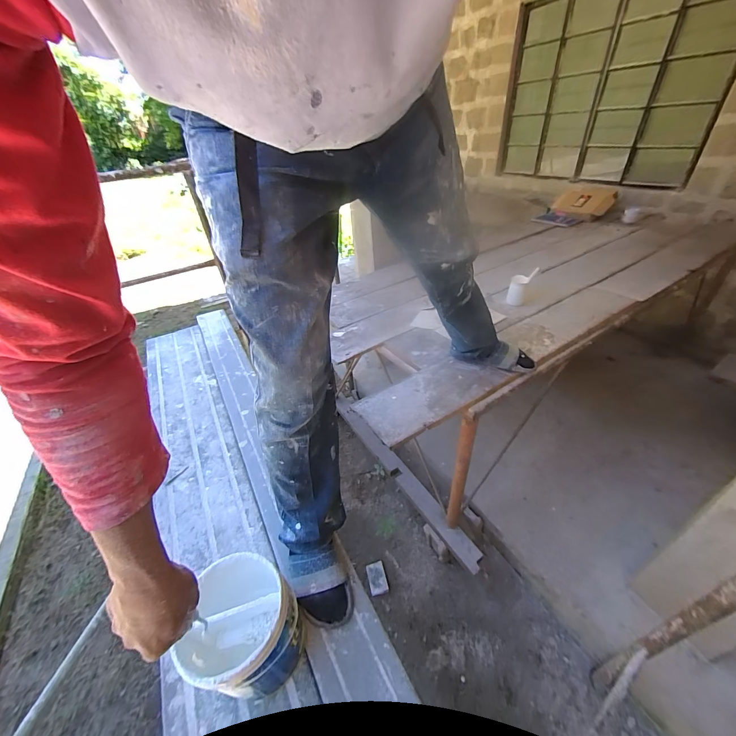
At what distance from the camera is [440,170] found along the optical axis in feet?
1.827

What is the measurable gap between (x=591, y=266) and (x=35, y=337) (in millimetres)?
2041

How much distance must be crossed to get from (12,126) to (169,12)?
95mm

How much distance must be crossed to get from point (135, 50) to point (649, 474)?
78.62 inches

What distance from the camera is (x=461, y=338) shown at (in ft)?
3.080

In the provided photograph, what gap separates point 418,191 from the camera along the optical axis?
0.559 m

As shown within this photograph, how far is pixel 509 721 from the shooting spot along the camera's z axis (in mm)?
1035

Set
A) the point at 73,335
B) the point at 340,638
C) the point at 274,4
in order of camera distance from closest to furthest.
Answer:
1. the point at 274,4
2. the point at 73,335
3. the point at 340,638

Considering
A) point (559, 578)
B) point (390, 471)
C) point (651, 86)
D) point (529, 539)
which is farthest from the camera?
point (651, 86)

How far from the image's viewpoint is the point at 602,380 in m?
1.930

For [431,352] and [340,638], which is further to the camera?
[431,352]

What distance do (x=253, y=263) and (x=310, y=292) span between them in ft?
0.260

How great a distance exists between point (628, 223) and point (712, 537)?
1.830m

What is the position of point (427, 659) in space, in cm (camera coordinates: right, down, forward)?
(21.3, 105.0, 116.2)

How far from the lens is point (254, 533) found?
2.589 feet

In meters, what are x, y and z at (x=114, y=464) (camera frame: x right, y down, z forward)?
(-0.237, 0.090, 0.301)

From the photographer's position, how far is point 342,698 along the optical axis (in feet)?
1.835

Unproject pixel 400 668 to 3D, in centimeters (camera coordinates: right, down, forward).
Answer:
(5.8, 54.1, 57.9)

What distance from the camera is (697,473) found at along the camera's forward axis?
138.8 cm

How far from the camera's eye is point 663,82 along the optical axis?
1829 millimetres

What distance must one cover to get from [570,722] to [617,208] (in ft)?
8.676

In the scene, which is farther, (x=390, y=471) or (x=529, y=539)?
(x=390, y=471)

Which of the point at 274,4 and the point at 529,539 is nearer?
the point at 274,4
